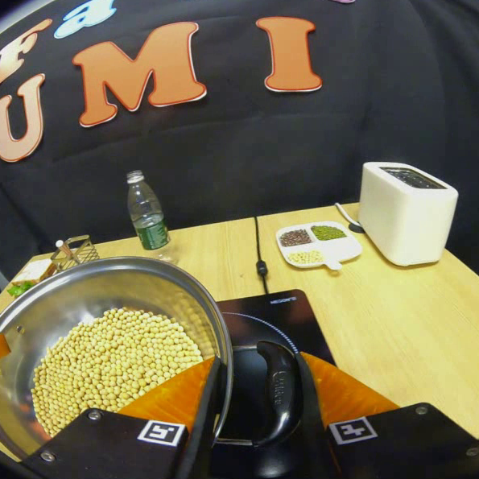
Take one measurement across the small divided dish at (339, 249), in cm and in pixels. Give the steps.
Real size ≈ 15.9 cm
Opposite edges: (278, 245), (360, 245)
Apparent size = 360 − 278 = 82 px
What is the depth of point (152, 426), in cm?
6.1
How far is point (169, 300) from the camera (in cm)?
22.3
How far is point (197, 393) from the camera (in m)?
0.096
